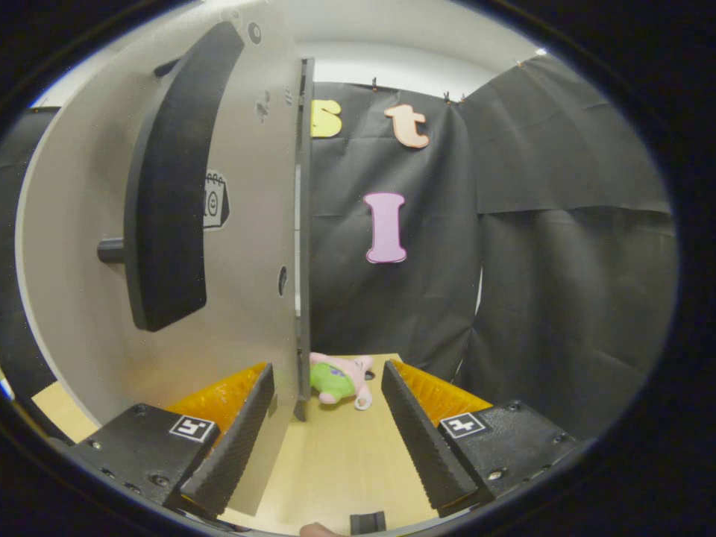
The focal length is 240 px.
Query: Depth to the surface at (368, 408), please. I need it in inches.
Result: 20.5
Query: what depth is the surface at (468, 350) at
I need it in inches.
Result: 39.5
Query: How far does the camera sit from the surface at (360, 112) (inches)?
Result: 33.5
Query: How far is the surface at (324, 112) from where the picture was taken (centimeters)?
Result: 82.5
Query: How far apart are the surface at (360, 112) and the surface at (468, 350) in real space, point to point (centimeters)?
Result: 133.9
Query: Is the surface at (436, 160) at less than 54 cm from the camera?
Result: No.
